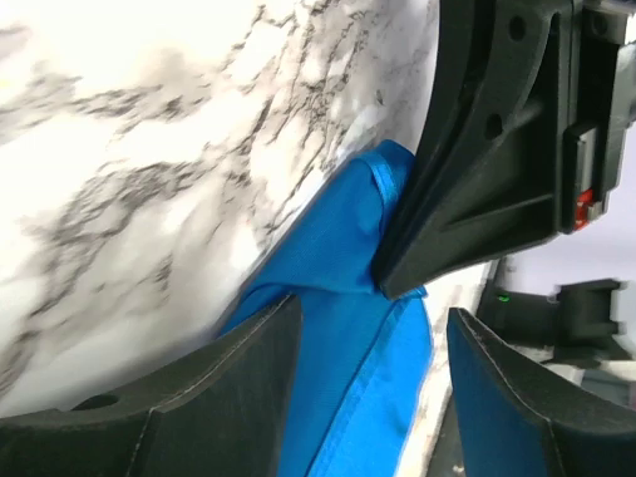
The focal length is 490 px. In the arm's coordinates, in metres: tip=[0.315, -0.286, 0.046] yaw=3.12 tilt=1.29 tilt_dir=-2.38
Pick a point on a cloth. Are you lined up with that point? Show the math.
Cloth: at (365, 343)
Where the gripper would land, going straight down: (298, 310)
Offset right in the picture ≈ 0.044 m
Offset up in the picture ≈ -0.024 m
Picture right, in the arm's axes = (cos(yaw), sin(yaw)) = (cos(3.12), sin(3.12)) = (-1.000, 0.022)
Picture up, in the arm's axes = (-sin(yaw), cos(yaw)) = (-0.022, -1.000)
Move = offset right * picture right + offset up * picture up = 0.044 * (-1.000, 0.022) + (-0.024) * (-0.022, -1.000) = (-0.043, 0.025) m
New position = tip + move = (0.315, -0.286) + (-0.043, 0.025) = (0.272, -0.261) m
Length of the move = sqrt((-0.043)^2 + 0.025^2) = 0.050 m
Lined up (within 0.02 m)? 0.050 >= 0.02, so no
